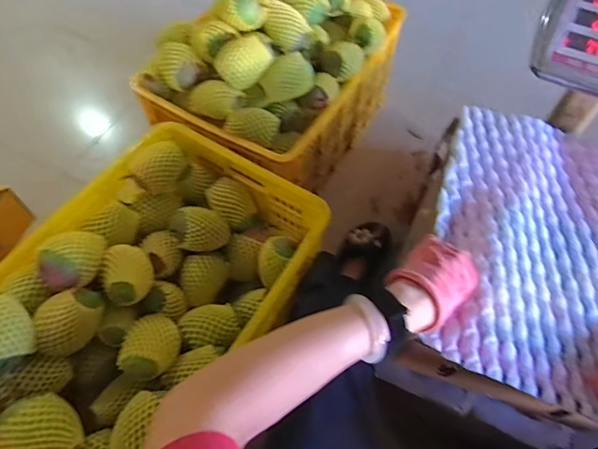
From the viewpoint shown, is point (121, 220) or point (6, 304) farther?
point (121, 220)

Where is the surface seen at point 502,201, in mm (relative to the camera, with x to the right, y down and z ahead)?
(275, -31, 569)

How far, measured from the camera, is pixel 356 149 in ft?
3.67

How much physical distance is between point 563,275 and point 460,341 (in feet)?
0.55

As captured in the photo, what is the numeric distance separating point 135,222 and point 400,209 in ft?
2.13

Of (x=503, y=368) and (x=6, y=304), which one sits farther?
(x=6, y=304)

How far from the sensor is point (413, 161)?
1.14 meters

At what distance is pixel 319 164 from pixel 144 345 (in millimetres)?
559

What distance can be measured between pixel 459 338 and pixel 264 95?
59.8cm

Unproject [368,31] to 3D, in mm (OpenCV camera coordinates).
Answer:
(148, -412, 914)

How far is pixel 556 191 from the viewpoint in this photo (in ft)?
1.95

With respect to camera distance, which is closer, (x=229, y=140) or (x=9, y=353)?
(x=9, y=353)

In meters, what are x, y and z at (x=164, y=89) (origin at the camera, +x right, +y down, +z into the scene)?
(-0.277, -0.279, 0.909)

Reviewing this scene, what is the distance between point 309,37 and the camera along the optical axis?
918mm

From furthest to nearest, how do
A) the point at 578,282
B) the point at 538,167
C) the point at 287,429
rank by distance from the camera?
the point at 538,167, the point at 578,282, the point at 287,429

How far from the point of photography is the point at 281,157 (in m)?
0.82

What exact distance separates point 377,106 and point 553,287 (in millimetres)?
832

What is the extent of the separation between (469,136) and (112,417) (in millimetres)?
686

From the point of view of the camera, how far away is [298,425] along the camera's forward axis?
0.46 metres

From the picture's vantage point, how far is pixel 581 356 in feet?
1.59

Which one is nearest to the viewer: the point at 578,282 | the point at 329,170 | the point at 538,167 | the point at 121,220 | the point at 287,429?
the point at 287,429

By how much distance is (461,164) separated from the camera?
60.7 centimetres

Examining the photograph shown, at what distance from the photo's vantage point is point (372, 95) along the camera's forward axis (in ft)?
3.86
